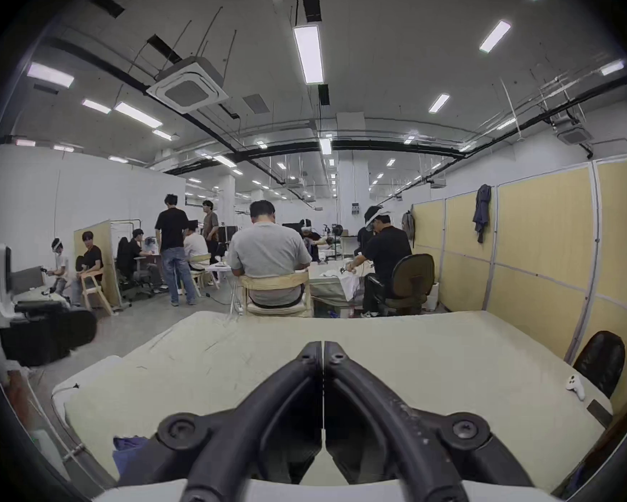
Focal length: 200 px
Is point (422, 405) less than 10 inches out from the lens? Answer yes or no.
no
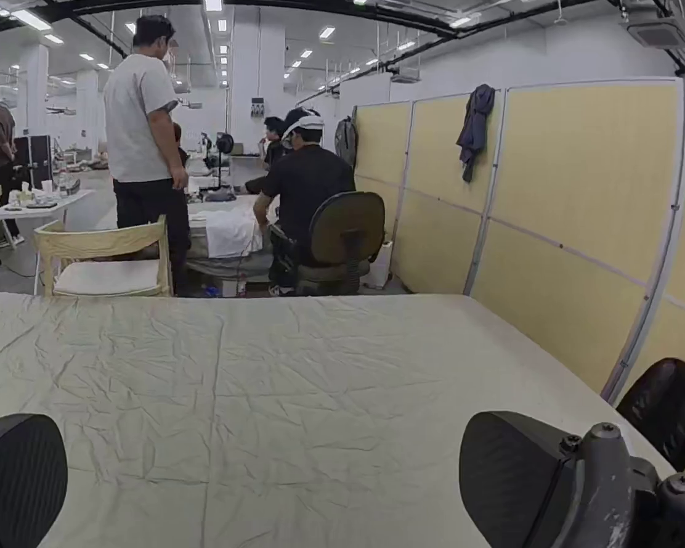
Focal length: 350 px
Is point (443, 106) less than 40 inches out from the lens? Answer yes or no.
no
